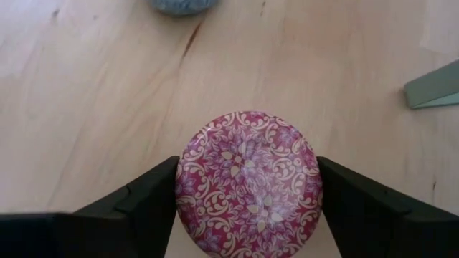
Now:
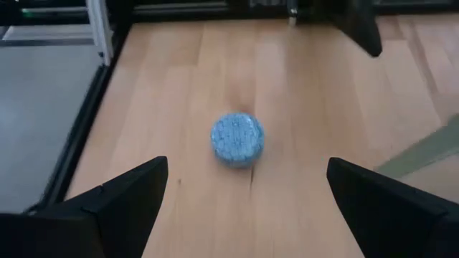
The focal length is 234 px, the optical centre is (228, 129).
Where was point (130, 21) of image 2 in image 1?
out of view
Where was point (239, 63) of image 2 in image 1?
out of view
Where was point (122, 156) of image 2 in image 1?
out of view
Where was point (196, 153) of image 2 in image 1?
out of view
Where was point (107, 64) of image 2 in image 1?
out of view
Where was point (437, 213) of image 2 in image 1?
on the gripper
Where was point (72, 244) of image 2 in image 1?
on the gripper
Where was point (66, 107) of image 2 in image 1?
out of view
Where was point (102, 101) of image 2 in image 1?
out of view
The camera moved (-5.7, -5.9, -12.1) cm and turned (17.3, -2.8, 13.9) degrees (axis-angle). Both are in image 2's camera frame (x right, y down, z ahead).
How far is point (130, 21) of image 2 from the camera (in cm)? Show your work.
Same point in image 1: out of view, so can't triangulate
Depth: about 43.2 cm
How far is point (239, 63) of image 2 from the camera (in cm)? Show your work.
Same point in image 1: out of view, so can't triangulate
Depth: about 36.5 cm
